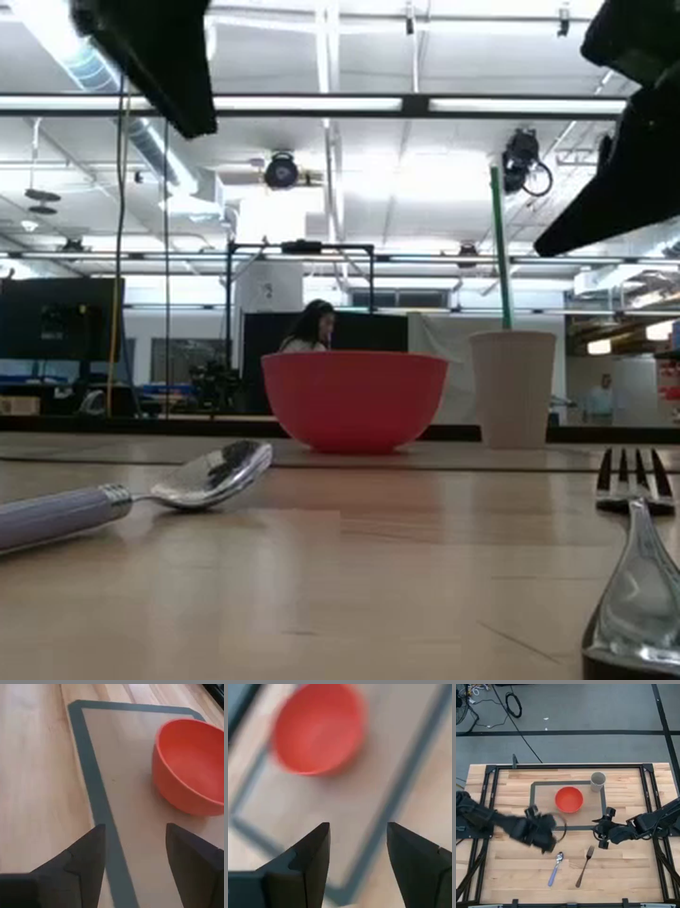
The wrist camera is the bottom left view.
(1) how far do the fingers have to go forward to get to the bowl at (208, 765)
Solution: Something like 0.221 m.
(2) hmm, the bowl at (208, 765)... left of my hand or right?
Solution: Right, I think.
